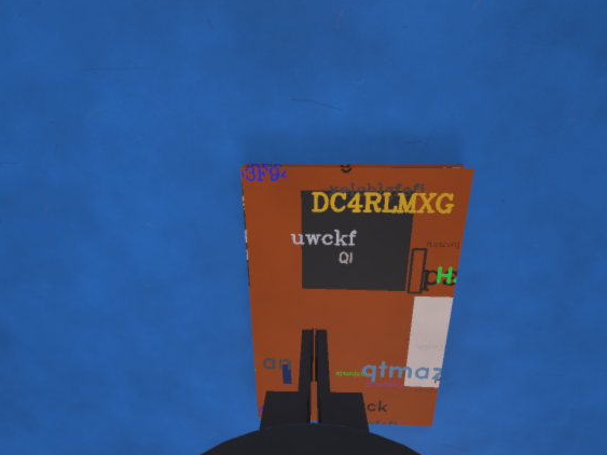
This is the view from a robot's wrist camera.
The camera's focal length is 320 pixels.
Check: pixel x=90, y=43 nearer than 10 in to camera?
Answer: Yes
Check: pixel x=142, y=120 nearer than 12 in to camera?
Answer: Yes
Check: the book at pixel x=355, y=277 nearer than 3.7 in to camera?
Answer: No
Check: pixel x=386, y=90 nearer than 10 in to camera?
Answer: Yes
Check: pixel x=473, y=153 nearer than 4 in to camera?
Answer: No
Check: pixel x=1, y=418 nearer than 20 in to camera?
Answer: Yes
